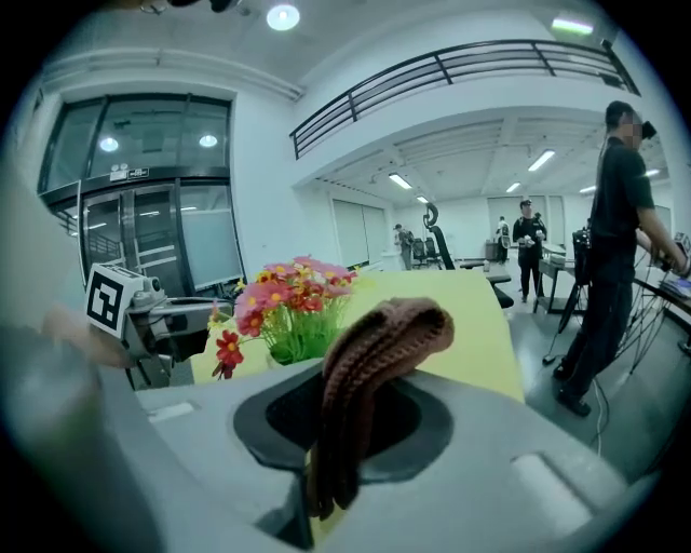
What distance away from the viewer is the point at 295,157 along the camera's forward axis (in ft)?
9.966

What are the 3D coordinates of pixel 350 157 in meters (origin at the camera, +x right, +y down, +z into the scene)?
(0.052, -2.006, 2.332)

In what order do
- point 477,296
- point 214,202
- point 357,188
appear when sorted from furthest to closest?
point 357,188 > point 214,202 > point 477,296

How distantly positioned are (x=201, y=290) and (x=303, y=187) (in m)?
2.930

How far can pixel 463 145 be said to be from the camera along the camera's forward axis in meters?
2.110

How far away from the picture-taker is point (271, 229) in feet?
9.469

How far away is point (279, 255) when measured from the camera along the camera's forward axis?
3.048 m

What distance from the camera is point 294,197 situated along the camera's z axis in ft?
10.469

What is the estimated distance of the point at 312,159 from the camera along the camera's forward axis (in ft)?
8.432

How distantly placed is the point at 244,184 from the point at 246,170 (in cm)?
28.9

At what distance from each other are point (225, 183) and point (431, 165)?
436.0 centimetres

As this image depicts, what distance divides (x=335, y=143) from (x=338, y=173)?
1146 mm

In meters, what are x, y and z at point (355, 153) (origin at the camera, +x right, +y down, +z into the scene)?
(0.137, -2.003, 2.247)

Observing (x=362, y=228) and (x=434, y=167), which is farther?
(x=362, y=228)

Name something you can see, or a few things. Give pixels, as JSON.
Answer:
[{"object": "hall", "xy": [623, 247]}, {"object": "flowers", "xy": [290, 300]}]

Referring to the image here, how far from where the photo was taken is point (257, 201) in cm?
261.6

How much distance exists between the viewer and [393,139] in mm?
1920

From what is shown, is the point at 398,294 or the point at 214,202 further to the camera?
the point at 214,202
